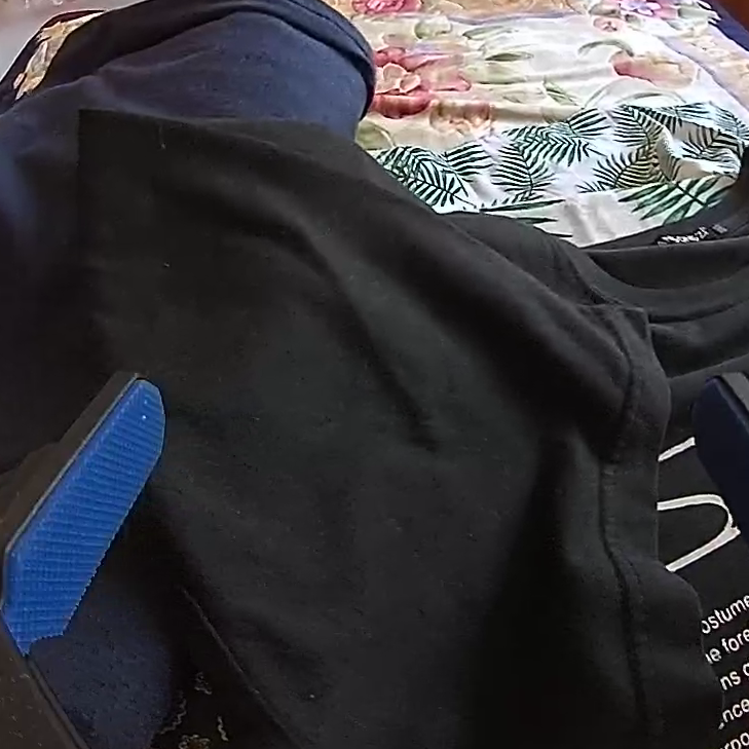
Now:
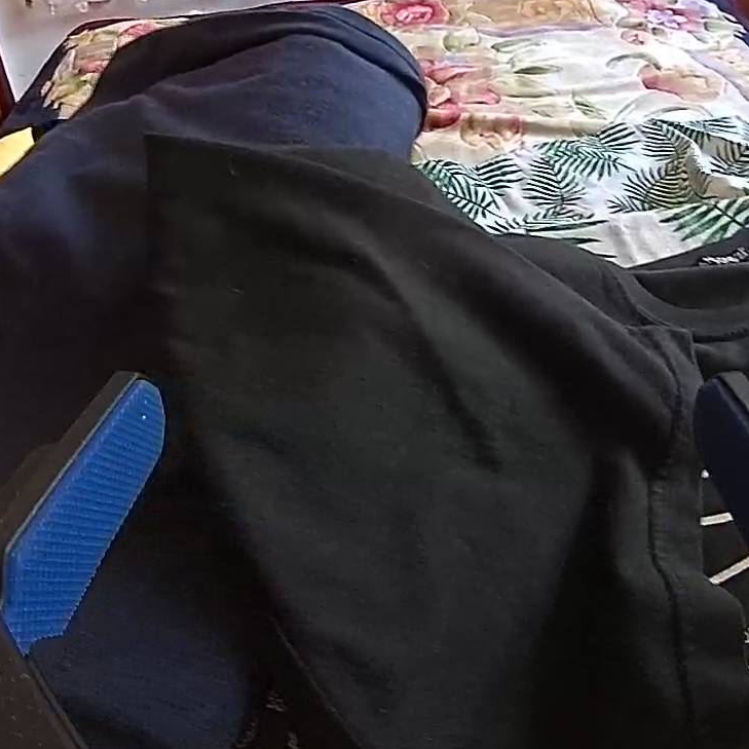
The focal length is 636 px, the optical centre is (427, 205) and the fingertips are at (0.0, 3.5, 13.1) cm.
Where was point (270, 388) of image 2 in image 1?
[195, 362]
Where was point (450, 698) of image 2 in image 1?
[383, 683]
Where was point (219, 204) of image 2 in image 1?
[155, 181]
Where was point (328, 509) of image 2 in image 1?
[251, 484]
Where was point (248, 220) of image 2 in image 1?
[180, 194]
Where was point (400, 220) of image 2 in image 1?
[332, 192]
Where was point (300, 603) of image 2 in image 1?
[219, 581]
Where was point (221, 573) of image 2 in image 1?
[141, 549]
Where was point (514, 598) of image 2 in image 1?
[453, 581]
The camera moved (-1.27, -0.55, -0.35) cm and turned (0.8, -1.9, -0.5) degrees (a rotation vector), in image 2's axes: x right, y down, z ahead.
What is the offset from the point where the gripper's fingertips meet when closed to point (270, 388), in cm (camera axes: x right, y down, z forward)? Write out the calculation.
Same point in image 1: (195, 362)
Lens distortion: too large to triangulate
Depth ≈ 14.5 cm
Right of the camera ≈ -3.8 cm
Down from the camera ≈ 4.4 cm
From the fingertips = (right, down, depth) − fingertips = (-3.8, 4.4, 14.5) − (0.0, 3.5, 13.1) = (-3.8, 0.9, 1.4) cm
Between the fingers? maybe
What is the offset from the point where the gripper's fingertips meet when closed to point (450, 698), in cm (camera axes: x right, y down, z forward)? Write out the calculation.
Same point in image 1: (383, 683)
Lens distortion: too large to triangulate
Depth ≈ 11.9 cm
Right of the camera ≈ 0.6 cm
Down from the camera ≈ 11.9 cm
From the fingertips = (right, down, depth) − fingertips = (0.6, 11.9, 11.9) − (0.0, 3.5, 13.1) = (0.6, 8.4, -1.2) cm
Between the fingers? no
